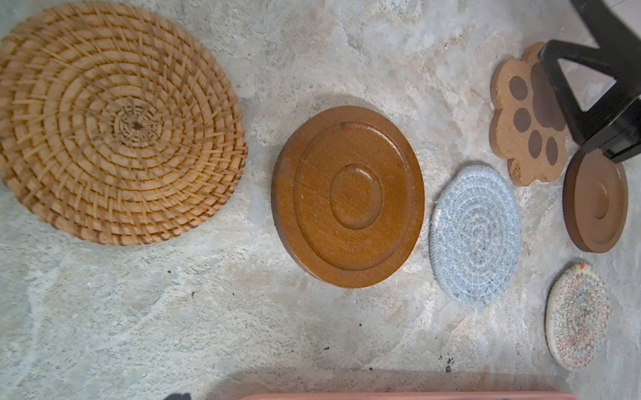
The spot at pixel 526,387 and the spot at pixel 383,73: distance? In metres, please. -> 0.303 metres
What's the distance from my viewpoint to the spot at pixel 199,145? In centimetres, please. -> 17.8 centimetres
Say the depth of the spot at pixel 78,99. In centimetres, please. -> 16.0 centimetres
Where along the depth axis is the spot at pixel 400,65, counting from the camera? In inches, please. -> 9.5 inches
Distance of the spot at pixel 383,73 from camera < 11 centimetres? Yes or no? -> no
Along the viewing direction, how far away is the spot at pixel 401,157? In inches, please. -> 8.9 inches
